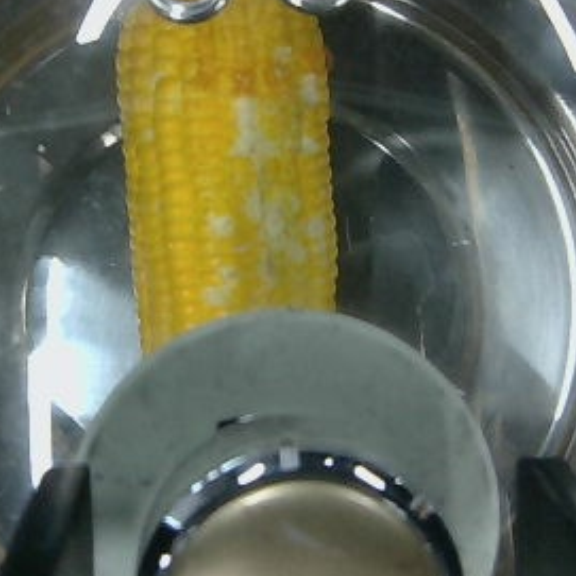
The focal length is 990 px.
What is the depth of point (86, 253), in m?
0.287
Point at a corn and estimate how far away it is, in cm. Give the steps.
Position in the image: (226, 107)
Edges: (127, 172), (328, 156)
Apparent size = sqrt((328 - 127)**2 + (172 - 156)**2) = 202 px
Actual size ~ 4.8 cm
Distance from the camera = focal length * actual size / apparent size = 990 * 4.8 / 202 = 23.5 cm
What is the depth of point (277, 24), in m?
0.226
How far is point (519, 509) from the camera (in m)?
0.146
